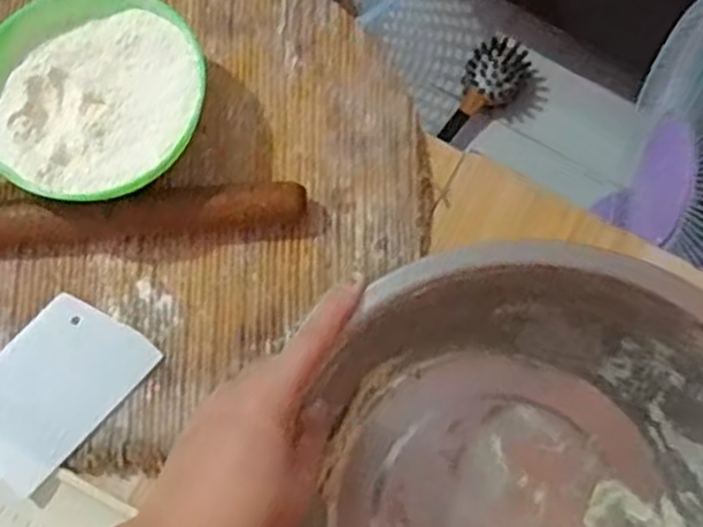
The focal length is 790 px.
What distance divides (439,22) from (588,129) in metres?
0.281

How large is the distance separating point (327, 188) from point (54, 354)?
0.210 metres

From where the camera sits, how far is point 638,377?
1.618 feet

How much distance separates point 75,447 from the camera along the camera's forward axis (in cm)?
49.4

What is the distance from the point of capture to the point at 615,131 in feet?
3.583

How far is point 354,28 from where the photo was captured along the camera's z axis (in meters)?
0.570

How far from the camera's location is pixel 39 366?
50.4 centimetres

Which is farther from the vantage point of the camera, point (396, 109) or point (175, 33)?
point (396, 109)

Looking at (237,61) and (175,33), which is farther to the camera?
(237,61)

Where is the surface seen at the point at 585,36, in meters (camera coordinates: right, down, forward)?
(0.271, -0.266, 0.928)

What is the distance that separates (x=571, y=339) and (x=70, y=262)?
1.065ft

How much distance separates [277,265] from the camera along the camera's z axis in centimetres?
52.9

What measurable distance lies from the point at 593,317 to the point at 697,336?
6.0cm

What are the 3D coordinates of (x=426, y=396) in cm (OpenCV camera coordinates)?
(4.7, 8.5, 52.1)

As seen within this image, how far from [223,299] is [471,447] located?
0.185m

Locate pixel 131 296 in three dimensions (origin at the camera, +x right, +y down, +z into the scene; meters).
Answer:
(-0.146, 0.022, 0.520)

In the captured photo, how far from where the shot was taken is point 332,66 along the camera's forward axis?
1.853 ft

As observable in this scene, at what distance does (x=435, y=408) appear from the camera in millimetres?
520

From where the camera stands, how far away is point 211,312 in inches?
20.45

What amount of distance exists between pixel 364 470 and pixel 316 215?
0.550ft
